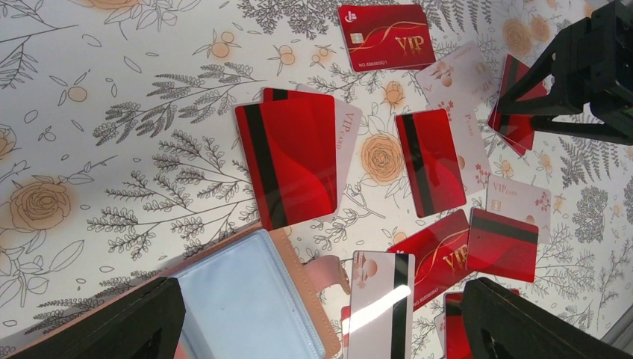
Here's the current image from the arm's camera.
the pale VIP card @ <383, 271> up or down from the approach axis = down
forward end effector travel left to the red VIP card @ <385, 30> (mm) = 224
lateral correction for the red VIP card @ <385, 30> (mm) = right 51
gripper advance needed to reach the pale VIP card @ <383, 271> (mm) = 121
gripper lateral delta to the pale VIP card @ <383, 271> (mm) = right 46
